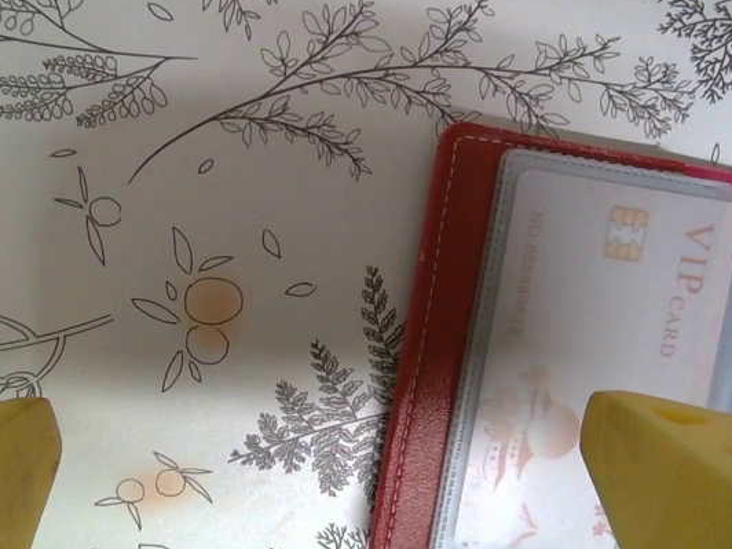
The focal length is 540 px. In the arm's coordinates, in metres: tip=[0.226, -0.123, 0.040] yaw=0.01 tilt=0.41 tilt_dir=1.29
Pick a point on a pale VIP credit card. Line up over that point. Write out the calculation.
Pale VIP credit card: at (615, 275)
Spot straight below the gripper: (306, 365)
Error right in the image ≈ 0.068 m
Error up in the image ≈ 0.020 m
Image right, in the arm's axes = (cos(yaw), sin(yaw)) = (cos(0.01), sin(0.01)) = (1.000, 0.010)
Image up, in the arm's axes = (-sin(yaw), cos(yaw)) = (-0.010, 1.000)
Move = error right × image right + error up × image up = 0.068 × (1.000, 0.010) + 0.020 × (-0.010, 1.000) = (0.068, 0.021) m
Target = tip + move = (0.226, -0.123) + (0.068, 0.021) = (0.294, -0.102) m
Distance to move = √(0.068² + 0.021²) = 0.071 m
Already lined up (within 0.02 m)? 0.071 ≥ 0.02, so no
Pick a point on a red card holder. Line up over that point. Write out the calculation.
Red card holder: at (471, 149)
Spot straight below the gripper: (306, 365)
Error right in the image ≈ 0.035 m
Error up in the image ≈ 0.048 m
Image right, in the arm's axes = (cos(yaw), sin(yaw)) = (cos(0.01), sin(0.01)) = (1.000, 0.010)
Image up, in the arm's axes = (-sin(yaw), cos(yaw)) = (-0.010, 1.000)
Move = error right × image right + error up × image up = 0.035 × (1.000, 0.010) + 0.048 × (-0.010, 1.000) = (0.035, 0.048) m
Target = tip + move = (0.226, -0.123) + (0.035, 0.048) = (0.261, -0.075) m
Distance to move = √(0.035² + 0.048²) = 0.059 m
Already lined up (within 0.02 m)? 0.059 ≥ 0.02, so no
